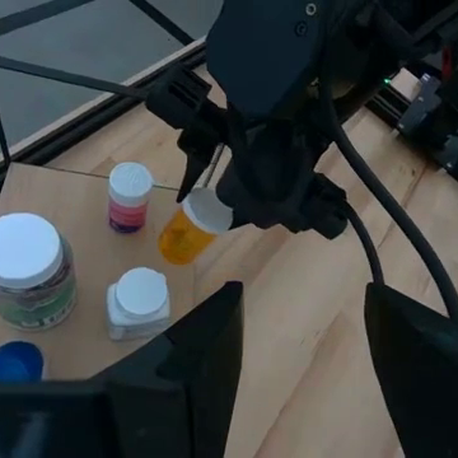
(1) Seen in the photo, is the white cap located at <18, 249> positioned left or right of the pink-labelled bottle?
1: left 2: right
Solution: 1
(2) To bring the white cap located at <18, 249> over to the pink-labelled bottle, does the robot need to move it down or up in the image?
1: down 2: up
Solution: 2
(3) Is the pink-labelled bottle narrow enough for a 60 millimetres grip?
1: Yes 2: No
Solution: 1
